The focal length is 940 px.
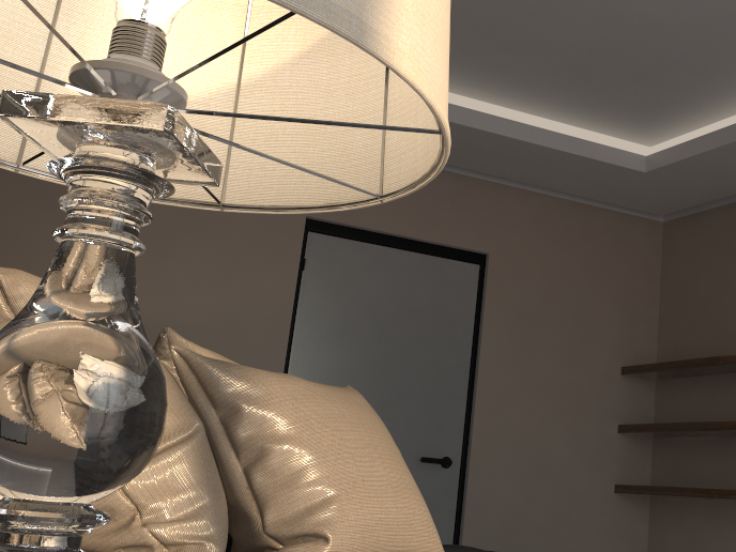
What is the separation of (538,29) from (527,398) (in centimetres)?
204

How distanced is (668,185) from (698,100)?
0.72 metres

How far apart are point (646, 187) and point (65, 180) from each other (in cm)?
456

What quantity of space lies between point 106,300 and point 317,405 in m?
1.07

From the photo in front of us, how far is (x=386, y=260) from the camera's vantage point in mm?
4955

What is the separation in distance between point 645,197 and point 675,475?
154 centimetres

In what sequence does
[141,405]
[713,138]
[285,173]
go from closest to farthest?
[141,405] < [285,173] < [713,138]

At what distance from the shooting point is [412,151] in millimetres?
804

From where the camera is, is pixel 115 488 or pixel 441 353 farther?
pixel 441 353

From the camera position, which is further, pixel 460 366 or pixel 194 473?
pixel 460 366

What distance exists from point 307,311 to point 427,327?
63 centimetres

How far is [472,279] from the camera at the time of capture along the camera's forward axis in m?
5.07

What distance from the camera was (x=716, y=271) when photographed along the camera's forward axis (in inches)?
195

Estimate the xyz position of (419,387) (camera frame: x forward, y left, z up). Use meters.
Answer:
(4.88, -0.27, -0.58)

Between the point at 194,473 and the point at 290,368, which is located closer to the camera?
the point at 194,473

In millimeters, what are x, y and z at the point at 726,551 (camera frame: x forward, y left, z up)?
(4496, -1782, -1387)

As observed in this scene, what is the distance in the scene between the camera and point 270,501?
1562mm

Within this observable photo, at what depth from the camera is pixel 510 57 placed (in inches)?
161

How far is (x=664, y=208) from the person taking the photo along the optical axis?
5.18m

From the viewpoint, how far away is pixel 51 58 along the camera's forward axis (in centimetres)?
92

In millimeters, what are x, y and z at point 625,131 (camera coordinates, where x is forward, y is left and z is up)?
(4666, -1305, 743)

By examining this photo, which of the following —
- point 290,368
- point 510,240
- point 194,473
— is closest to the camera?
point 194,473

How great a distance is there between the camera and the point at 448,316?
4993 millimetres
